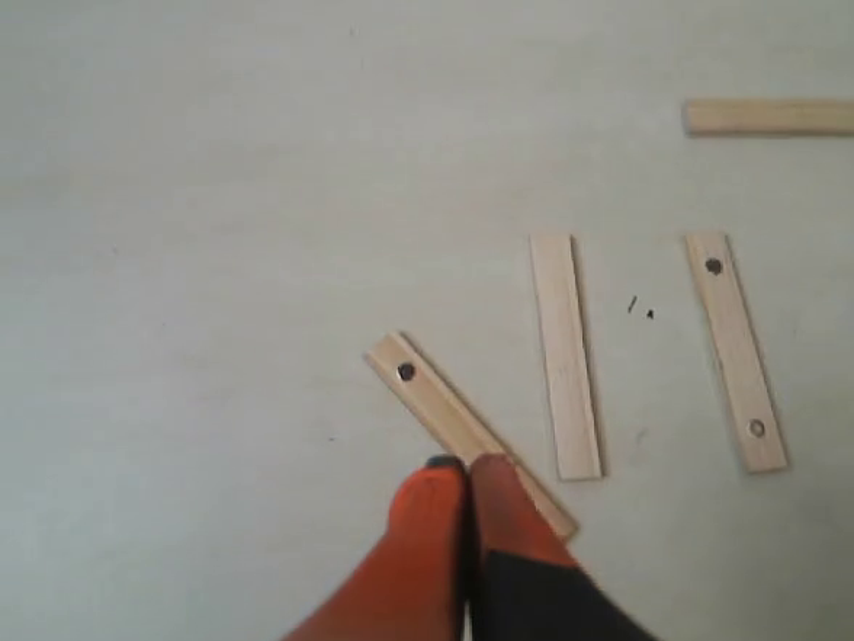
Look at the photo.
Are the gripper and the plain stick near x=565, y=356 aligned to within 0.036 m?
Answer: no
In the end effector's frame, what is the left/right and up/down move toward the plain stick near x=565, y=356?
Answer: right by 0.043 m and down by 0.053 m
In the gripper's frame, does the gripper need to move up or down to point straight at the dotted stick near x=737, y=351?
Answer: down
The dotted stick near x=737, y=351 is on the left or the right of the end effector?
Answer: right
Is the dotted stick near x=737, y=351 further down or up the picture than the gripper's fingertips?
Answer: up
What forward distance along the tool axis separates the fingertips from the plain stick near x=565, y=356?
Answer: approx. 0.184 m
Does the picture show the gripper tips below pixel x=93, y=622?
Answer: no
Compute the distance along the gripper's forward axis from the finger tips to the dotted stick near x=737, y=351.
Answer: approx. 0.193 m
